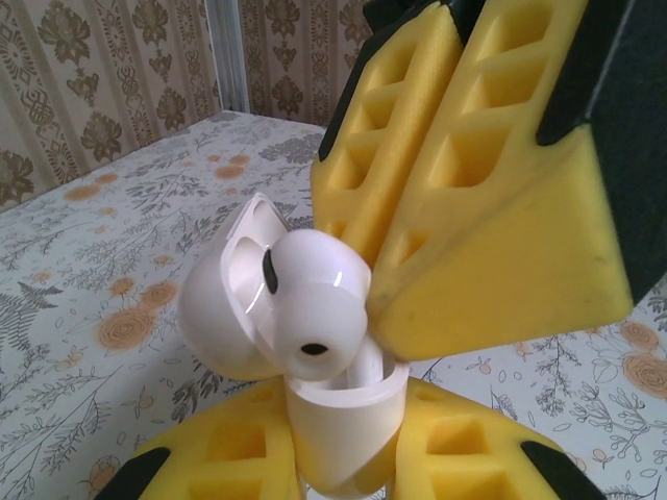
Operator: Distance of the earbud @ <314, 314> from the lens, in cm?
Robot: Roughly 5.4cm.
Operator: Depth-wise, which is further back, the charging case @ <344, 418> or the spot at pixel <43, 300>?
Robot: the spot at pixel <43, 300>
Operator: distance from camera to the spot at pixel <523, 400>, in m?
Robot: I'd say 0.274m.
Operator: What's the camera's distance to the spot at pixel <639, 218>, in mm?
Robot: About 56mm.
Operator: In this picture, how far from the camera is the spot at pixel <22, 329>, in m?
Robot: I'd estimate 0.322m.
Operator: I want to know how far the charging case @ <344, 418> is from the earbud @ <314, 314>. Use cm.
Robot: I'd say 1.8cm.
